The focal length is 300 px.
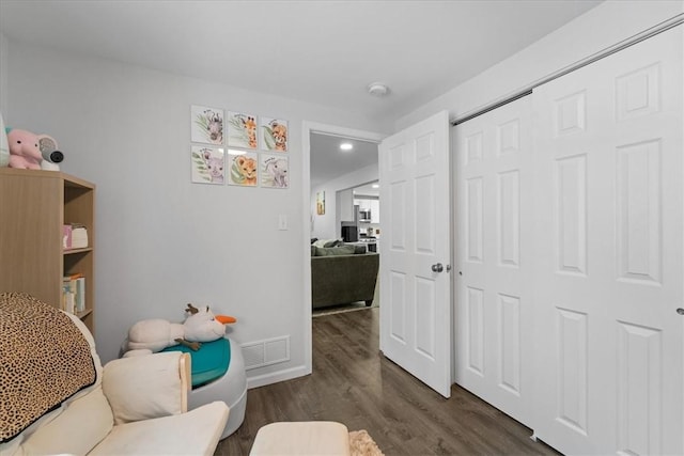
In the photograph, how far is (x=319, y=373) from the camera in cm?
246

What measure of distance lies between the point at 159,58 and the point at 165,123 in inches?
15.4

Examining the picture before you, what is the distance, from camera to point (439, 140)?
6.89 feet

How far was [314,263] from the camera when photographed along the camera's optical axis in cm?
405

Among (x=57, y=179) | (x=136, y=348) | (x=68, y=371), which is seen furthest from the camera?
(x=136, y=348)

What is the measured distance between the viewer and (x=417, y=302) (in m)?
2.35

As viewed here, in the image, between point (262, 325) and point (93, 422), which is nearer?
point (93, 422)

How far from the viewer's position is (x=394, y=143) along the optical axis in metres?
2.57

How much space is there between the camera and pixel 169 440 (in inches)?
41.3

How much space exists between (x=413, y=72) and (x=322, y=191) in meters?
6.05

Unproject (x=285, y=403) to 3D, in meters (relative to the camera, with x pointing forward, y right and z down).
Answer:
(2.04, -0.39, 1.21)

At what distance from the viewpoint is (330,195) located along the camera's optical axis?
756 cm

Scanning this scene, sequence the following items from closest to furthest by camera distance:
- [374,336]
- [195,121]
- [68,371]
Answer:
[68,371] → [195,121] → [374,336]

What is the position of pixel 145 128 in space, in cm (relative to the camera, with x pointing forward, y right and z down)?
(196, -130, -66)

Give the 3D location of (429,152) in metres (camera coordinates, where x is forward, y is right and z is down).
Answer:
(2.21, 0.65, -0.57)

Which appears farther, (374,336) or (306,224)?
(374,336)

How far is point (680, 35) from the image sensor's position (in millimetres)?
1167

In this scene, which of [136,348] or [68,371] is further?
[136,348]

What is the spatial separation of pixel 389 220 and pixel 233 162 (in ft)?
4.59

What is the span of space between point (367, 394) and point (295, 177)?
1.73 meters

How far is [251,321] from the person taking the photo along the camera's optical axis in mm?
2260

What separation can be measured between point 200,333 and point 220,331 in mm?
120

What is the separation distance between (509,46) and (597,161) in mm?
855
